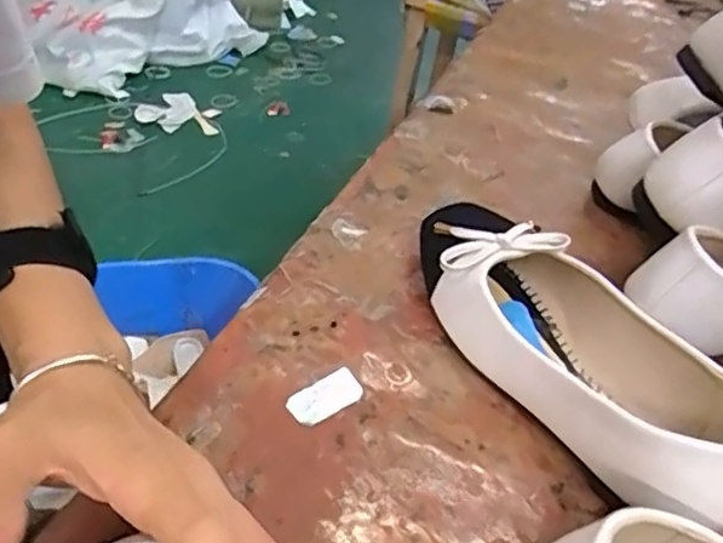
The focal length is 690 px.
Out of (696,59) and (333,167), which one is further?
(333,167)

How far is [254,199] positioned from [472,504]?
180.3cm

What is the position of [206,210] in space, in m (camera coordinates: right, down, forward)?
(-0.455, -0.180, 2.033)

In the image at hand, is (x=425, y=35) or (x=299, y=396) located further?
(x=425, y=35)

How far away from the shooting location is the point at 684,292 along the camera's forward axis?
0.373 m

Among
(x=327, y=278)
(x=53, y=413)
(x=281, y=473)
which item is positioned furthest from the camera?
(x=327, y=278)

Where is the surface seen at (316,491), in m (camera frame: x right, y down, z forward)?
(-0.021, 0.100, 0.322)

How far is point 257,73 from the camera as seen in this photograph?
2.208 metres

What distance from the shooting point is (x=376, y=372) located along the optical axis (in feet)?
1.225

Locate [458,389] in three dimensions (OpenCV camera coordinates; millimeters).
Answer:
(51, 63, 371)

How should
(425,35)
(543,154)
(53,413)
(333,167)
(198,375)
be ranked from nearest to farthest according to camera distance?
(53,413)
(198,375)
(543,154)
(425,35)
(333,167)

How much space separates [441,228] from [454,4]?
1.170 metres

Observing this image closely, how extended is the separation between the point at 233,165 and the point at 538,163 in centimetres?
162.1

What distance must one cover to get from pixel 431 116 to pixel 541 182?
117 mm

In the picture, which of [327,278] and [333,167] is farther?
[333,167]

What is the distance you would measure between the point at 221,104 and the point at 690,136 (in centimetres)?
175.0

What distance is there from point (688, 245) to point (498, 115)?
0.288 m

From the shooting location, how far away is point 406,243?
0.457 m

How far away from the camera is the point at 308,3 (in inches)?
108.02

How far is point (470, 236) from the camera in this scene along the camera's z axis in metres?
0.400

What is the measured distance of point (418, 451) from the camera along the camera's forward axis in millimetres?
342

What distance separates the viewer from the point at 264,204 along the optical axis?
205.9 centimetres

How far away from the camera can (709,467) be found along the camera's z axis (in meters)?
0.280
